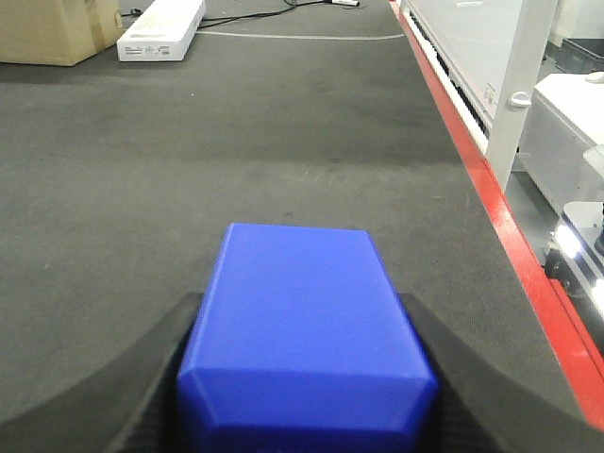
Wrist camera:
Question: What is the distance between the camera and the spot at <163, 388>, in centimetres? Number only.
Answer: 8.3

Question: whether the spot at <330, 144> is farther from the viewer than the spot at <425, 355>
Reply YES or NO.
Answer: YES

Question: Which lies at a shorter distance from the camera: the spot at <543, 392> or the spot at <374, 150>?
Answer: spot at <543, 392>

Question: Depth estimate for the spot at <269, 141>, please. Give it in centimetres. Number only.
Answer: 71.4

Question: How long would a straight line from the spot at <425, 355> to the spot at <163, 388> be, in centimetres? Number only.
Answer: 5.0

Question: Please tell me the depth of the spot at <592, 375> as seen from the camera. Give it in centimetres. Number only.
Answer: 36.2

